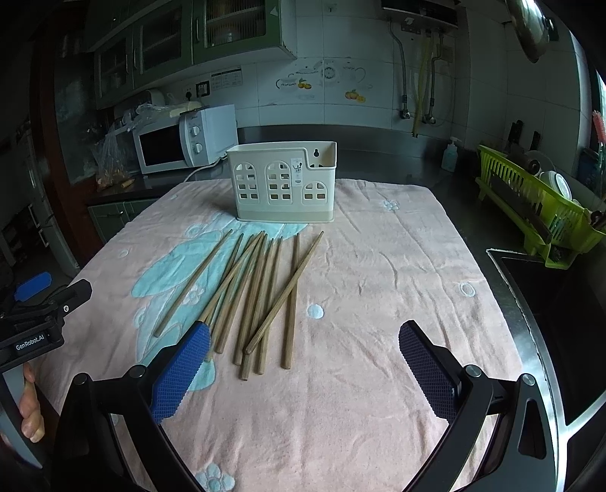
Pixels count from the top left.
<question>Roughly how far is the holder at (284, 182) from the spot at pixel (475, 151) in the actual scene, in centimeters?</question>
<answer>around 98.0 centimeters</answer>
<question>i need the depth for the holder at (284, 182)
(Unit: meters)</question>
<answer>around 0.393 meters</answer>
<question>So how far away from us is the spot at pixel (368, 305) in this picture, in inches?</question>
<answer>around 11.0 inches</answer>
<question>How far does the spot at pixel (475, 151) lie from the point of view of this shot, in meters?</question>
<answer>around 0.772 meters</answer>
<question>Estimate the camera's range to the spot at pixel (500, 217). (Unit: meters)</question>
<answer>around 0.500 meters</answer>
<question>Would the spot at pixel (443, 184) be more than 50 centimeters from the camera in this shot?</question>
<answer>yes</answer>
